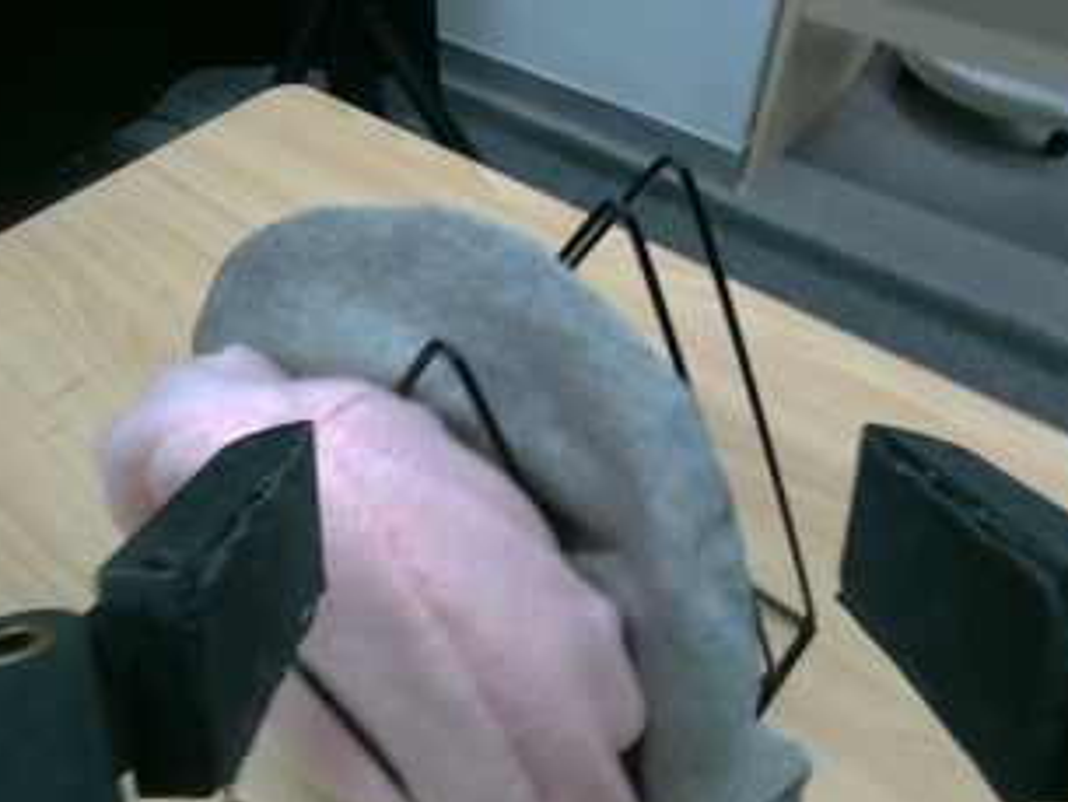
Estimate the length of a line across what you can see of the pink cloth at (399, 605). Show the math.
True span ≈ 5.2 cm
Edge pixels: (328, 680), (515, 486)
Span in pixels = √((515 - 328)² + (680 - 486)²) = 269 px
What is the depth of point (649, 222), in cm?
140.2
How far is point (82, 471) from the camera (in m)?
0.359
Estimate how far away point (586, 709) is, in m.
0.140
